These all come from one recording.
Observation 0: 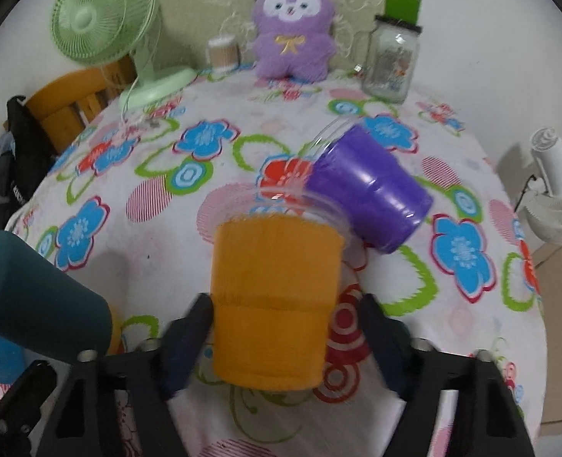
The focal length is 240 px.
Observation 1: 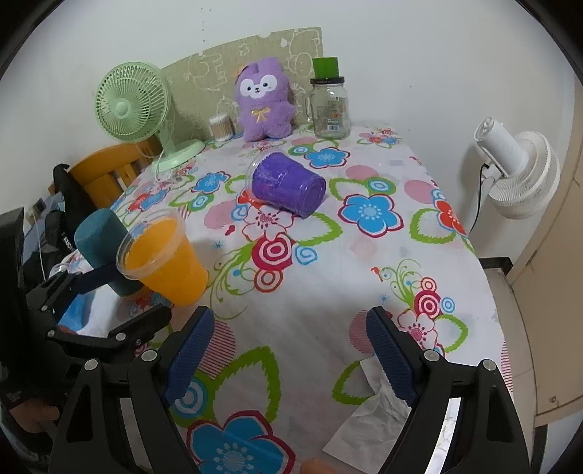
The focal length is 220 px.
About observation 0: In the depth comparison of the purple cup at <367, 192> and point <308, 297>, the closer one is point <308, 297>.
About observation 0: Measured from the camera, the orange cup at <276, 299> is 3.4in away.
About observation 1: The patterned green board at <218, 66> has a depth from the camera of 16.8in.
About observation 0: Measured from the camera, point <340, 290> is 5.7in away.
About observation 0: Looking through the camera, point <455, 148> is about 9.5in away.
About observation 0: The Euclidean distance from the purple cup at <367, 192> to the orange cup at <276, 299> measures 3.2in.
